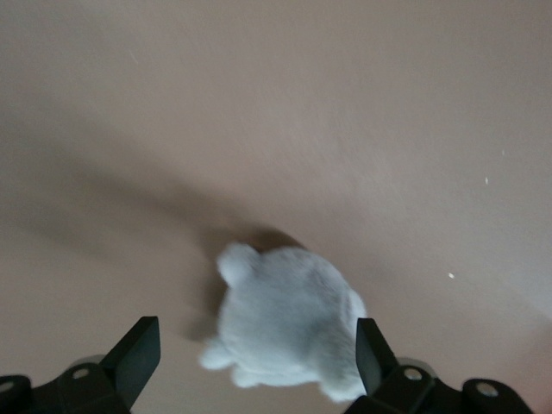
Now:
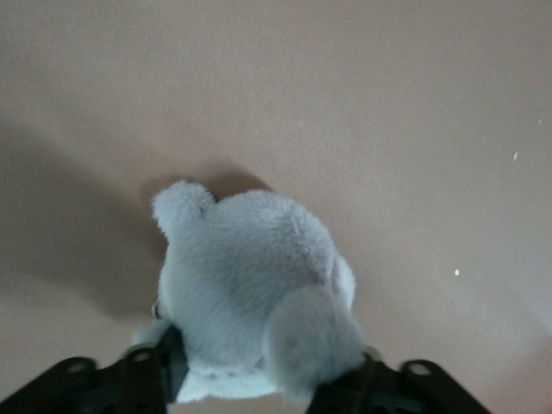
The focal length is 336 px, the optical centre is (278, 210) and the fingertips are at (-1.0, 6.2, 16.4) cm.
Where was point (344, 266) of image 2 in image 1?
[354, 297]
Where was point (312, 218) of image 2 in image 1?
[329, 268]
